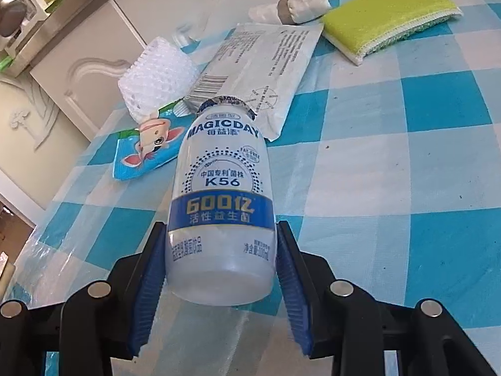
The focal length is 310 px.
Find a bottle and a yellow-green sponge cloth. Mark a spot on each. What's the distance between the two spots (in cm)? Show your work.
Bottle: pixel (221, 220), depth ≈ 9.8 cm
Yellow-green sponge cloth: pixel (382, 17), depth ≈ 22.3 cm
Offset in the image plane ≈ 19.6 cm
Depth offset = 22.3 − 9.8 = 12.5 cm
Straight-line distance = √(offset in the image plane² + depth offset²) = √(19.6² + 12.5²) = 23.2 cm
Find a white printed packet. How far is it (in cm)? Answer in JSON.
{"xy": [260, 65], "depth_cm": 24.8}
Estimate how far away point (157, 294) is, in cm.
9.2
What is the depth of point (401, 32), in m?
0.210
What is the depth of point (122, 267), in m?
0.089
